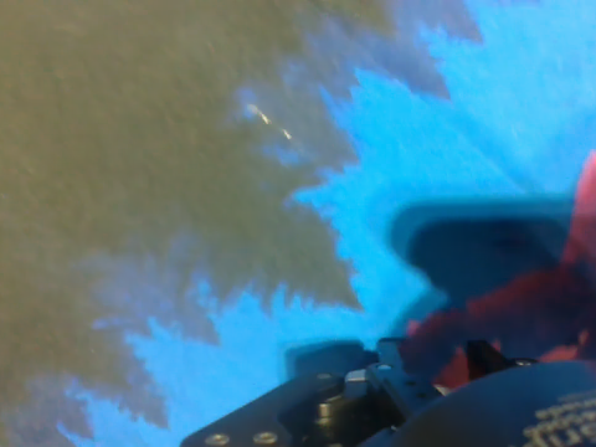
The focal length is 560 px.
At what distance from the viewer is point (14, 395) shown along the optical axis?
0.763 ft

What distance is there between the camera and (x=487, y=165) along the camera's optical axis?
0.689ft

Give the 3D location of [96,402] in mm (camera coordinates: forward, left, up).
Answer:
(231, 80, -71)

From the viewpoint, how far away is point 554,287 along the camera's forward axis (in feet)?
0.695

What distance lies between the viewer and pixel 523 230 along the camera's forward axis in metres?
0.211

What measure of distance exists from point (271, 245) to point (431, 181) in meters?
0.067

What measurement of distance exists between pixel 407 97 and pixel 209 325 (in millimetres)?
117

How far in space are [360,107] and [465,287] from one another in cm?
8.0

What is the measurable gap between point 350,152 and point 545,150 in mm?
74

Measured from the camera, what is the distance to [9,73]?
0.220m

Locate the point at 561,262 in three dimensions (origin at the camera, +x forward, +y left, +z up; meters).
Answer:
(0.211, -0.102, -0.015)

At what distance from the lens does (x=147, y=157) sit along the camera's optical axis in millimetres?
220

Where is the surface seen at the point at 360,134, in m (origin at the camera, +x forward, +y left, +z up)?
(0.213, -0.024, 0.034)

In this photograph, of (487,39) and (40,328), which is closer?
(487,39)

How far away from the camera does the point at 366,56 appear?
0.210 m

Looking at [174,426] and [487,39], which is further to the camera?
[174,426]

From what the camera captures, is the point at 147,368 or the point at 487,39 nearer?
the point at 487,39

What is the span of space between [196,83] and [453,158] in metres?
0.101

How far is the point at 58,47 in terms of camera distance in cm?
21.8

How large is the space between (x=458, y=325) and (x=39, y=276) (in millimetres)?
165

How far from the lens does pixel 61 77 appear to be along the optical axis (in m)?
0.219
